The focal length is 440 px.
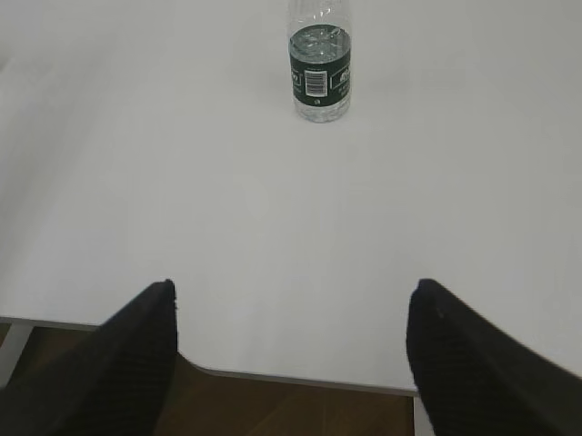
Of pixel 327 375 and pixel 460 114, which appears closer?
pixel 327 375

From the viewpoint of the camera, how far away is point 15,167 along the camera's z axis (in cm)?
46.1

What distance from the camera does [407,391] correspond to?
0.310 metres

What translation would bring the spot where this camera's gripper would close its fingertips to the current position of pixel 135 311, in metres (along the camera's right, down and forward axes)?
(-0.033, -0.002, -0.023)

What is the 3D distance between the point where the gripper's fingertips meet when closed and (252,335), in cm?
23.3

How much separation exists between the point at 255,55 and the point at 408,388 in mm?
413

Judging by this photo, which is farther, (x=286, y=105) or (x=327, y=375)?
(x=286, y=105)

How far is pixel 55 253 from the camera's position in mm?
394

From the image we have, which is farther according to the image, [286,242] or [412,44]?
[412,44]

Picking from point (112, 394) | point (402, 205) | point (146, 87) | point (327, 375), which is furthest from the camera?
point (146, 87)

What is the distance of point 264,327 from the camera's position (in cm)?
34.2

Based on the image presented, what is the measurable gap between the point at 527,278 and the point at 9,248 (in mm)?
439

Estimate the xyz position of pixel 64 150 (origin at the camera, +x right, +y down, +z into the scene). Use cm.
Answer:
(-24.0, -5.4, 47.1)

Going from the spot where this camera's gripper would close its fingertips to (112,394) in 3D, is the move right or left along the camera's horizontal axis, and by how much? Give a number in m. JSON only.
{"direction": "left", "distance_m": 0.031}

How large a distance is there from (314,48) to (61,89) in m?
0.320

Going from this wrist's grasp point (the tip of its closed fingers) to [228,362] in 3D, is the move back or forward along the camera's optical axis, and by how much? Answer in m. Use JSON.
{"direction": "forward", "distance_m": 0.207}

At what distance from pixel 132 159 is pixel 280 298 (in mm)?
221

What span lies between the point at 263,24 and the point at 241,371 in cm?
44.9

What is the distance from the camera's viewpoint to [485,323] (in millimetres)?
89

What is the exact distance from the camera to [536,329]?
0.329 metres

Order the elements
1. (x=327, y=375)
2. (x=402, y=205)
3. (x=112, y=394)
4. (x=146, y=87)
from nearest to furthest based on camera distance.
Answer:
(x=112, y=394) < (x=327, y=375) < (x=402, y=205) < (x=146, y=87)

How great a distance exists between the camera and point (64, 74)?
1.805 ft

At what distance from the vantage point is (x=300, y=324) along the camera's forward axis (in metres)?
0.341

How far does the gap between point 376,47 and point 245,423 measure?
87.4cm

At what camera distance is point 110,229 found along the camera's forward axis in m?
0.406

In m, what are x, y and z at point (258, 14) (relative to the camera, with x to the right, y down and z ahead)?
(-0.047, -0.254, 0.607)

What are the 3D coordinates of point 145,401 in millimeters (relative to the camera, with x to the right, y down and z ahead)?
(-32, 44, 98)
